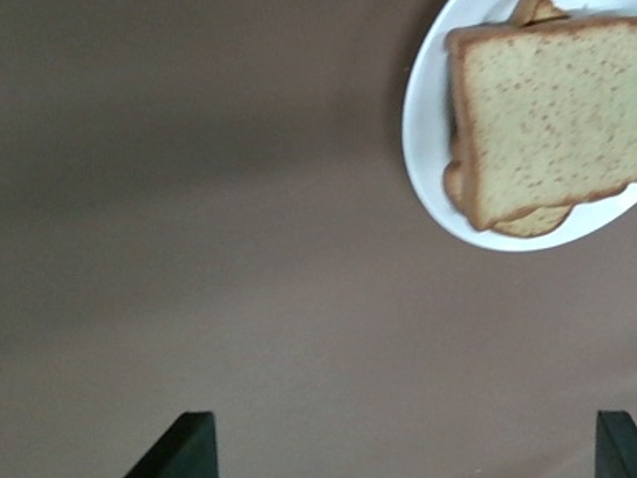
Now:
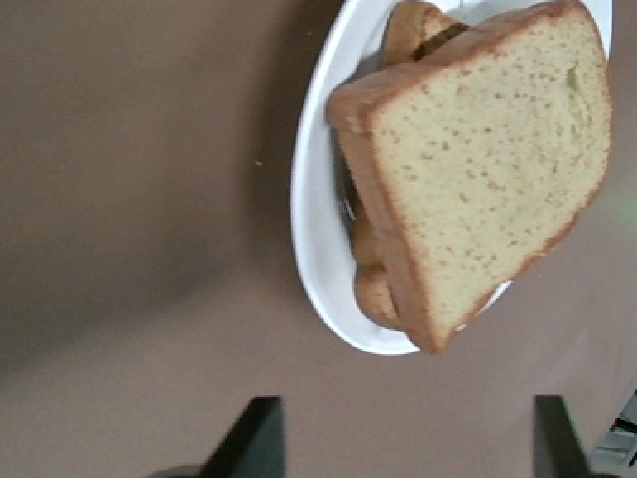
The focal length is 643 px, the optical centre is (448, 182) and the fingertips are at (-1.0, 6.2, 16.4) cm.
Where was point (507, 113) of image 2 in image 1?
[574, 81]
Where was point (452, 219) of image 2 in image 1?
[511, 138]
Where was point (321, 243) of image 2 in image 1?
[426, 135]
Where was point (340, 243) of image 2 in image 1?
[440, 142]
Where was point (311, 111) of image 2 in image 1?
[433, 35]
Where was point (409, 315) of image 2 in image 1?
[466, 196]
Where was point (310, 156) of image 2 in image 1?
[427, 65]
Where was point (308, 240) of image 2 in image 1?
[414, 126]
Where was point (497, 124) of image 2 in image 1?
[564, 86]
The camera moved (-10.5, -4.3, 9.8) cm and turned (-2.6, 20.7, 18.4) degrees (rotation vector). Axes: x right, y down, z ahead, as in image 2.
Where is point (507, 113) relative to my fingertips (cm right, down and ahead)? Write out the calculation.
Same point in image 1: (574, 81)
Lens distortion: small
With the camera's turn undone = (574, 81) rotated by (2.6, -20.7, -18.4) degrees = (299, 53)
Shift in x = 299 - 507 = -208 px
Pixels from centre = 299 - 448 = -149 px
Depth = (focal length · move right - pixels from centre · move ahead) / shift = (643 · (-10.5) - (-149) · 9.8) / (-208) = (-6751.5 - (-1460.2)) / (-208) = -5291.3 / (-208) = 25.4 cm
Right of the camera = (x - centre x) · depth / focal length = (507 - 448) · 25.4 / 643 = 2.3 cm
Down from the camera = (y - centre y) · depth / focal length = (113 - 182) · 25.4 / 643 = -2.7 cm
Offset = (right, down, depth) - fingertips = (2.3, -2.7, 25.4) - (-1.0, 6.2, 16.4) = (3.3, -8.9, 9.0) cm
Between the fingers? no
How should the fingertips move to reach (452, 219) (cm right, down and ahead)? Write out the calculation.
Same point in image 1: (511, 138)
Lens distortion: small
With the camera's turn undone = (511, 138) rotated by (2.6, -20.7, -18.4) degrees = (255, 127)
Shift in x = 255 - 452 = -197 px
Pixels from centre = 255 - 448 = -193 px
Depth = (focal length · move right - pixels from centre · move ahead) / shift = (643 · (-10.5) - (-193) · 9.8) / (-197) = (-6751.5 - (-1891.4)) / (-197) = -4860.1 / (-197) = 24.7 cm
Right of the camera = (x - centre x) · depth / focal length = (452 - 448) · 24.7 / 643 = 0.2 cm
Down from the camera = (y - centre y) · depth / focal length = (219 - 182) · 24.7 / 643 = 1.4 cm
Offset = (right, down, depth) - fingertips = (0.2, 1.4, 24.7) - (-1.0, 6.2, 16.4) = (1.2, -4.8, 8.3) cm
Between the fingers? no
